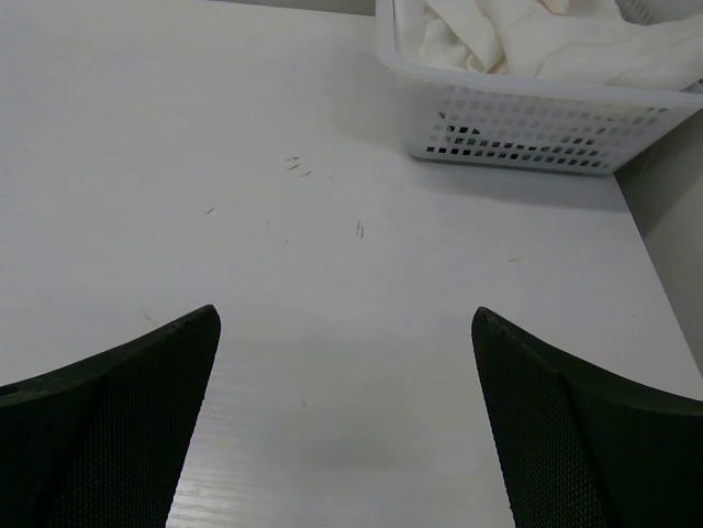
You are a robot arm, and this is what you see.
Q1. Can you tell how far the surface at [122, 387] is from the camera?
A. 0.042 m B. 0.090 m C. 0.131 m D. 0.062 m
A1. B. 0.090 m

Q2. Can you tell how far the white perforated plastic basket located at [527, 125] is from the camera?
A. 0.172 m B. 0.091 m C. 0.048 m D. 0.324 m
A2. D. 0.324 m

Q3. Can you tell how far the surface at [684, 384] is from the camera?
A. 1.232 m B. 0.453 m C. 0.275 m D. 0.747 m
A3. C. 0.275 m

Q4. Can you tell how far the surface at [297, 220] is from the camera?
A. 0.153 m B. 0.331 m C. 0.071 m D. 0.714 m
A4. B. 0.331 m

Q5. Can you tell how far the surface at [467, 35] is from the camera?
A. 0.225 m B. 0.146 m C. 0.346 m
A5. C. 0.346 m

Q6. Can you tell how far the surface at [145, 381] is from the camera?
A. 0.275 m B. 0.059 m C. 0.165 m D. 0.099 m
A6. D. 0.099 m

